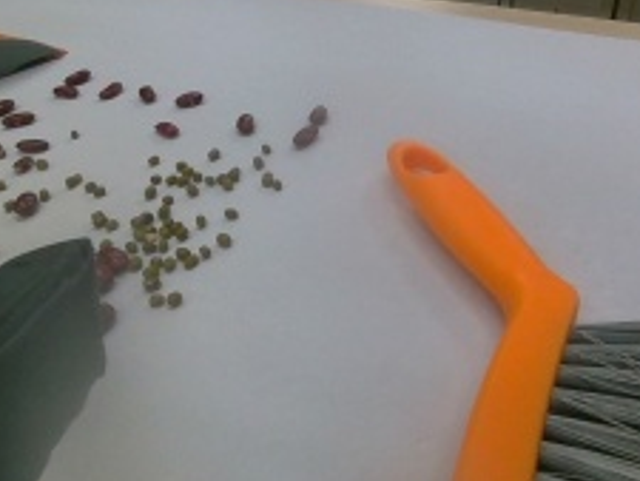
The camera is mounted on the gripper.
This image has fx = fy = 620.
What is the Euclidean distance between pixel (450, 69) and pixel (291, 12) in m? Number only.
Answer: 0.155
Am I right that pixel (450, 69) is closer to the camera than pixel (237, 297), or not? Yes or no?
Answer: no
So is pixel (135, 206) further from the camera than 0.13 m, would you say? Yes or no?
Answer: yes
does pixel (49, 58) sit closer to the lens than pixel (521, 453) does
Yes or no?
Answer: no
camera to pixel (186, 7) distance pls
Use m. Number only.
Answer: 0.471
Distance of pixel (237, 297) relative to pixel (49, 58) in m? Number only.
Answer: 0.275
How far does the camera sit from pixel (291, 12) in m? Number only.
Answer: 0.448
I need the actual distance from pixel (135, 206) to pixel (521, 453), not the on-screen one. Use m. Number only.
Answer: 0.174
